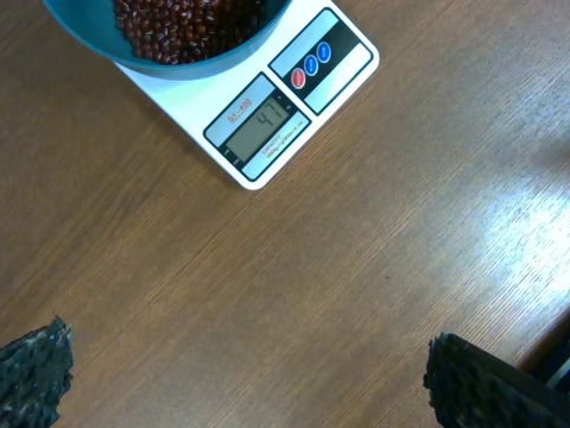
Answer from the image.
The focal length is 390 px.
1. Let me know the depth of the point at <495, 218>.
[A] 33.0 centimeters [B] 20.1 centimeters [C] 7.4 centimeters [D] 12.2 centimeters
[A] 33.0 centimeters
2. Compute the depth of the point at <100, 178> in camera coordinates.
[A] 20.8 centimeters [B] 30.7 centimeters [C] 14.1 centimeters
[B] 30.7 centimeters
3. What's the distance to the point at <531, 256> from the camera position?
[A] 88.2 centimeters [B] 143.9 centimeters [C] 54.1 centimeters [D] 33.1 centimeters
[D] 33.1 centimeters
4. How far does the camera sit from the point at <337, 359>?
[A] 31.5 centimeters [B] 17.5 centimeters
[A] 31.5 centimeters
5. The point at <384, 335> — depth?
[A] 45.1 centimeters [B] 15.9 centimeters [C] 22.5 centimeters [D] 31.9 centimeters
[D] 31.9 centimeters
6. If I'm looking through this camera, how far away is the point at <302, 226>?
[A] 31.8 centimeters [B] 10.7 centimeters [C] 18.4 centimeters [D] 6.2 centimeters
[A] 31.8 centimeters
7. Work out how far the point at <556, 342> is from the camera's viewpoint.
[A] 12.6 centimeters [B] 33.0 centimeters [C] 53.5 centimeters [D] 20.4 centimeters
[B] 33.0 centimeters
